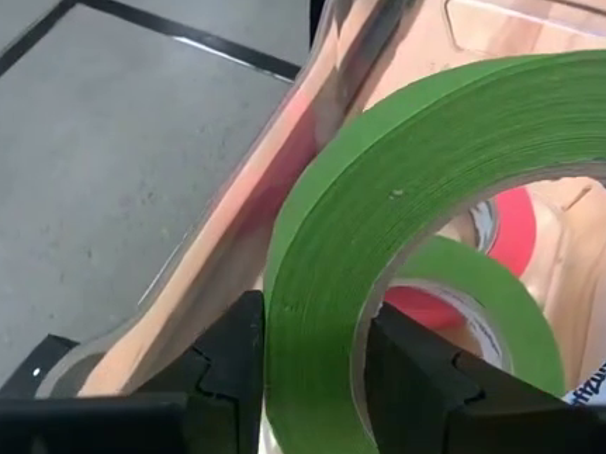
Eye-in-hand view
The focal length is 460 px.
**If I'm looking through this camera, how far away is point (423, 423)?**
Roughly 6.9cm

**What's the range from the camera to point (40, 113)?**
Roughly 136.8cm

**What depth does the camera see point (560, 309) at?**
Roughly 24.2cm

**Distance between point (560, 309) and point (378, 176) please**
Roughly 20.0cm

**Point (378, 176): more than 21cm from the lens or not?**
No

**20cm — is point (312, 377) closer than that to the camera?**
Yes

